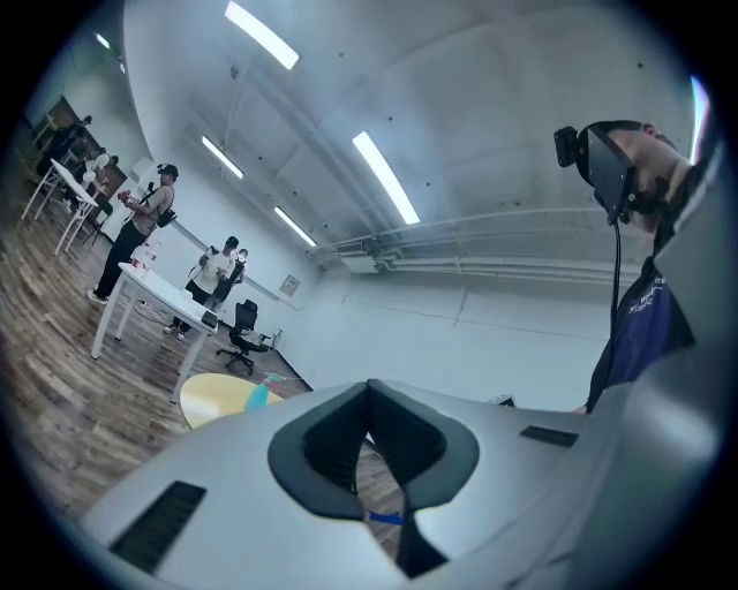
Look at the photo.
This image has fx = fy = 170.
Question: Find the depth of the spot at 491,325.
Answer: 2.24 m

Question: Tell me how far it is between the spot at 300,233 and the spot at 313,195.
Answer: 0.97 m

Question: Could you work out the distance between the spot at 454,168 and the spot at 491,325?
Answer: 2.44 m

